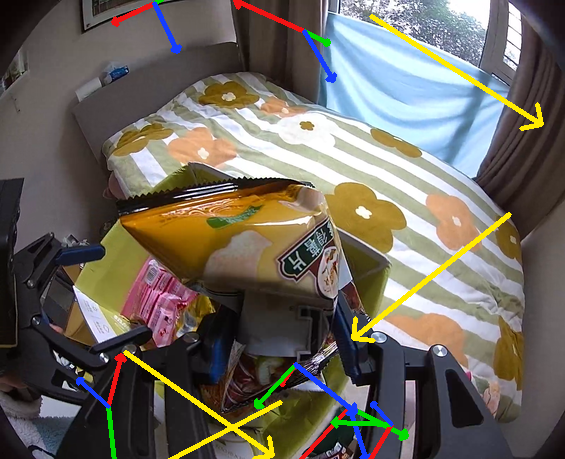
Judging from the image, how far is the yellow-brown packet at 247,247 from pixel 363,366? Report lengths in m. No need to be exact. 0.06 m.
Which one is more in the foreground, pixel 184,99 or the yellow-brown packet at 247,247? The yellow-brown packet at 247,247.
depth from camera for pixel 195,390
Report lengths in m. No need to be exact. 0.05 m.
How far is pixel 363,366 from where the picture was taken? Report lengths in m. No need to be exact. 0.06 m.
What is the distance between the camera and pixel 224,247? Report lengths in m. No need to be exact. 0.07 m.
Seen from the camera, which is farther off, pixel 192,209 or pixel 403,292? Pixel 403,292.
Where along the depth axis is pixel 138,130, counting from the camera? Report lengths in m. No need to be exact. 0.70 m.
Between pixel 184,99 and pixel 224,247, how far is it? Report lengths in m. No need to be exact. 1.17 m.
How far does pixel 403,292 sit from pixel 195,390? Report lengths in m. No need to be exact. 0.55 m.
